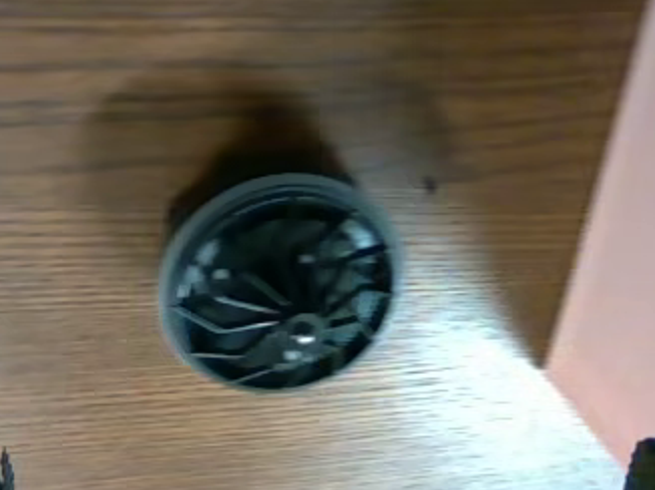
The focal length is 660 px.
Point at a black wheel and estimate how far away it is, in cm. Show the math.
Position in the image: (282, 262)
Edge pixels: (161, 282), (396, 282)
Size in the image = 396 - 161 = 235 px
Real size ≈ 5.1 cm
Distance = focal length * real size / size in the image = 660 * 5.1 / 235 = 14.3 cm
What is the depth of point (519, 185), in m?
0.162
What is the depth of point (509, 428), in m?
0.201
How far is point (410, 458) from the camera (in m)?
0.197
